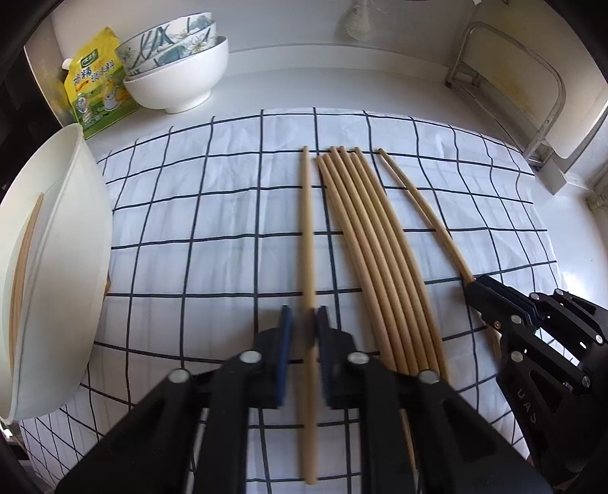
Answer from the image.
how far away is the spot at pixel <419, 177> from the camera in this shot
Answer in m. I'd say 0.175 m.
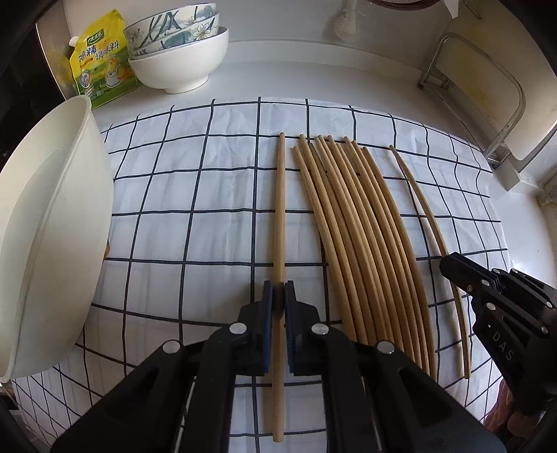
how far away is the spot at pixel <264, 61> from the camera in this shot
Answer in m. I'd say 0.266 m.
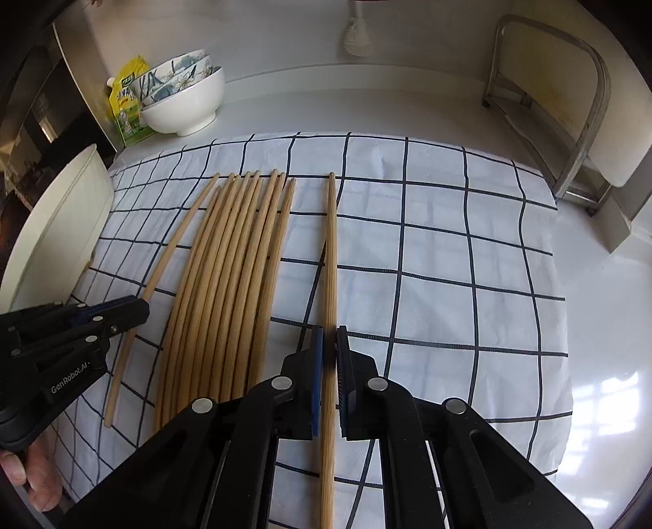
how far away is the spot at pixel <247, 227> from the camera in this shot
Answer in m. I'd say 0.168 m.
